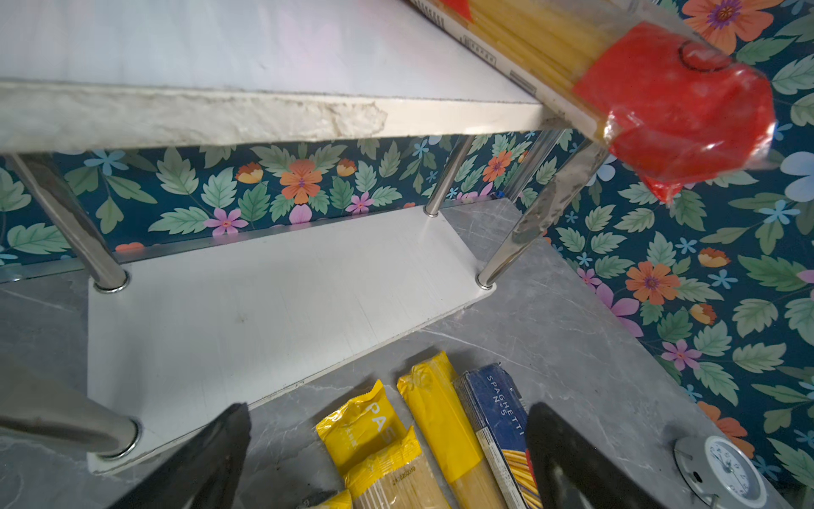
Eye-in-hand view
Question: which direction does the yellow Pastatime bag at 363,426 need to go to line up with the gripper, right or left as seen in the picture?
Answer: right

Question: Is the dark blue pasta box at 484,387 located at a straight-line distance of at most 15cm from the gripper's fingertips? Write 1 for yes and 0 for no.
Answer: 0

